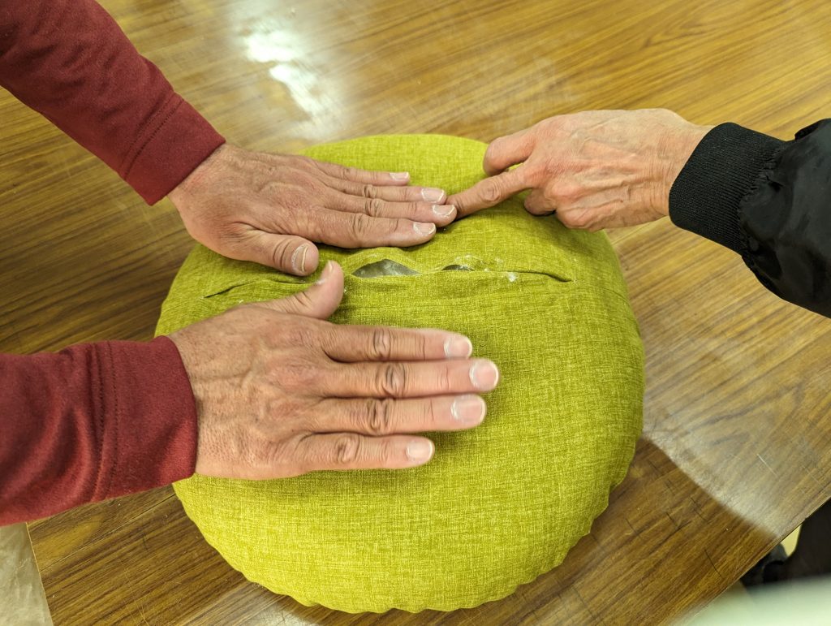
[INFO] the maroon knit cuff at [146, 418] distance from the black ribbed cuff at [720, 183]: 40 cm.
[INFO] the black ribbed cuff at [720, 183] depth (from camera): 60 cm.
